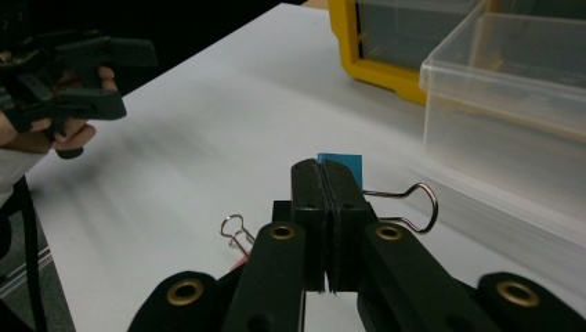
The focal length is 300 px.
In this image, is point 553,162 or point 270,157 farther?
point 270,157

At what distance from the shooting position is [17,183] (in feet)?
1.10

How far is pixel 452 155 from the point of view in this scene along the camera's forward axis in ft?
0.72

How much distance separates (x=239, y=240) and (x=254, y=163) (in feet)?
0.27

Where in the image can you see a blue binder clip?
(354, 163)

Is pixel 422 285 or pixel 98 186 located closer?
pixel 422 285

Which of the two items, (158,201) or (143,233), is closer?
(143,233)

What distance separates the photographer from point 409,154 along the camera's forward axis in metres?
0.26

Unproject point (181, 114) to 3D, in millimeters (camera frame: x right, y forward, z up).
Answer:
(-145, 394, 68)

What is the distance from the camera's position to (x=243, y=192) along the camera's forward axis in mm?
276

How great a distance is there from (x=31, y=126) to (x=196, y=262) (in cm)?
15.8

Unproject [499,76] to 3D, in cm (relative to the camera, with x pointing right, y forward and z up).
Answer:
(10.1, 14.6, 4.4)

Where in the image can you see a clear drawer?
(512, 104)

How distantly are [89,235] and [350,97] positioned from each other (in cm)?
29.8

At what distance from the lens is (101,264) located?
257mm

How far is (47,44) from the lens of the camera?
26.7 centimetres

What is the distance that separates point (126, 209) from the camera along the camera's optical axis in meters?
0.30

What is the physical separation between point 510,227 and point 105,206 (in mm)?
353

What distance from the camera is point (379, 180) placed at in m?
0.25
